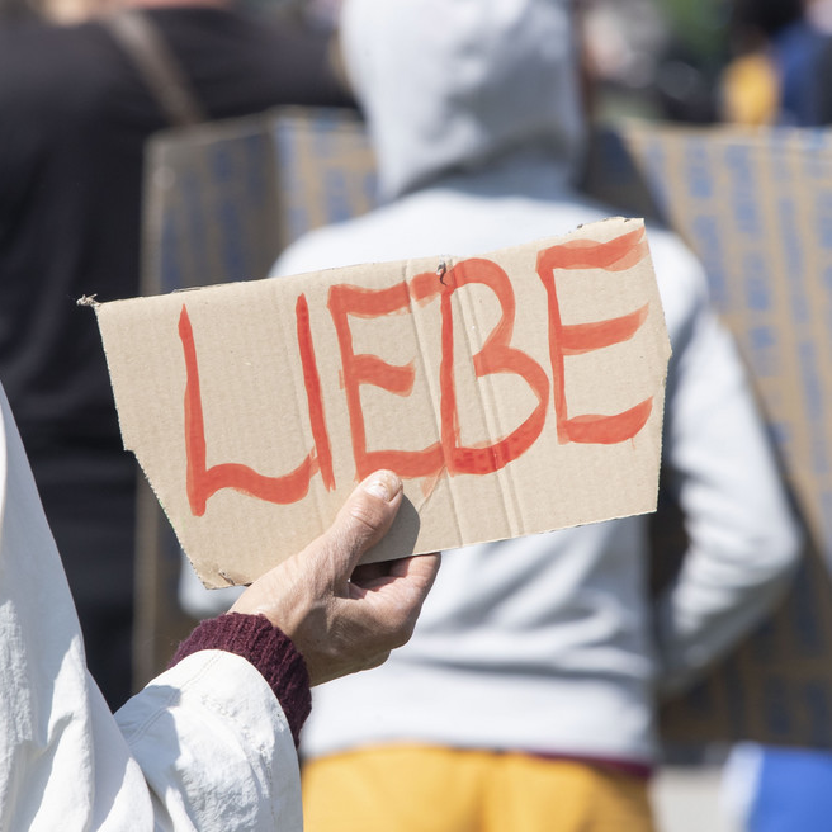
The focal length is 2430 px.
### whats closer to the camera the maroon knit sweater cuff or the black t-shirt
Format: JSON
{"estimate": "maroon knit sweater cuff"}

### How much more depth does point (562,636) have than point (338,613)? (Unit: metres) Format: JSON
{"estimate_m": 0.61}

### The black t-shirt near (80,190) from the maroon knit sweater cuff near (260,656), distance? (Unit: metres) Format: JSON
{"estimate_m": 1.35}

